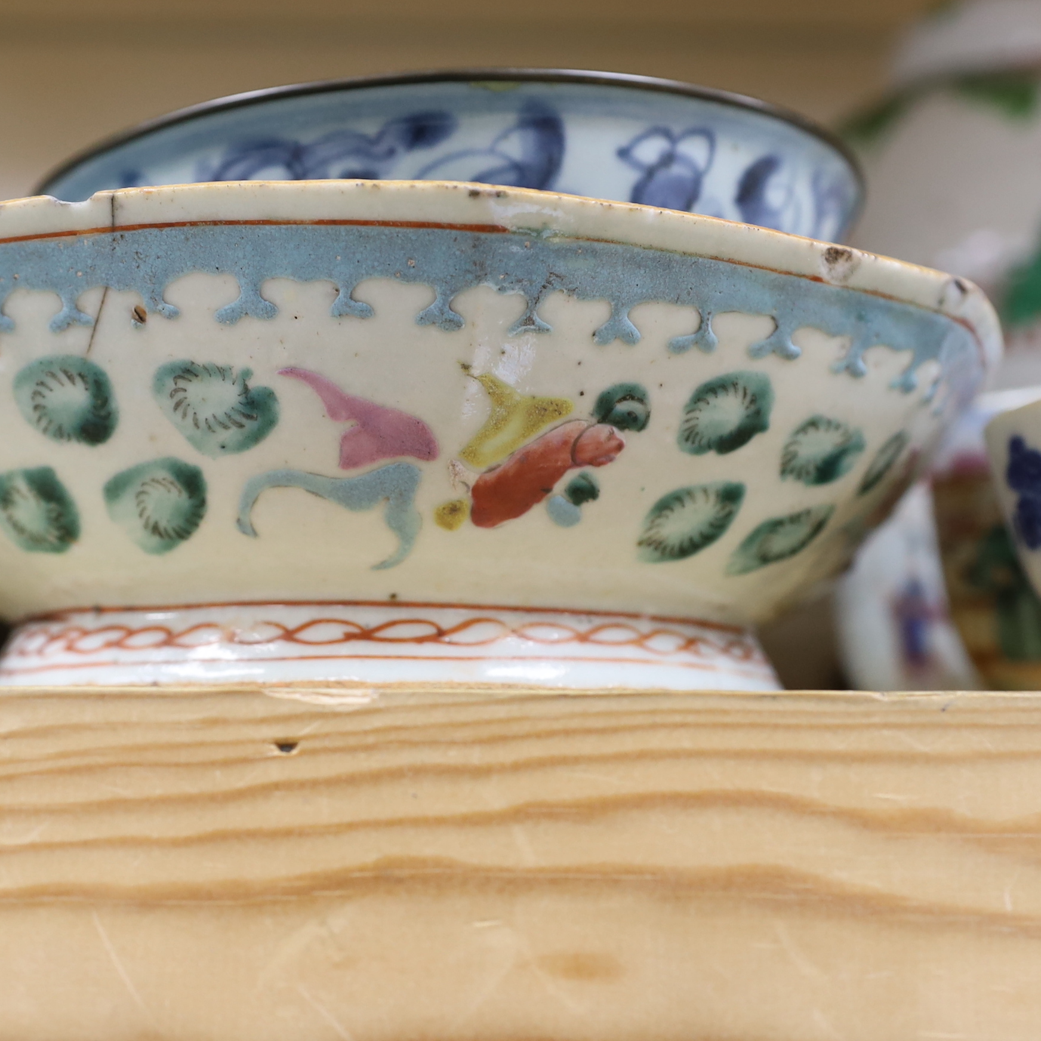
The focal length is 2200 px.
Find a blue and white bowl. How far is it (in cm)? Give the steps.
Pixel: (503, 145)
Edge pixels: (51, 175), (857, 169)
Span in the image = √((857 - 51)² + (175 - 169)²) = 806 px
True span ≈ 13.5 cm
Depth = focal length · true span / span in the image = 2200 · 13.5 / 806 = 36.8 cm
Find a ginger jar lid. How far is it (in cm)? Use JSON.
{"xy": [1023, 31], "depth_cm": 50.7}
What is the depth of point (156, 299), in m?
0.32
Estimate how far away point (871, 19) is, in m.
0.59
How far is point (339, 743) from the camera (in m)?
0.31
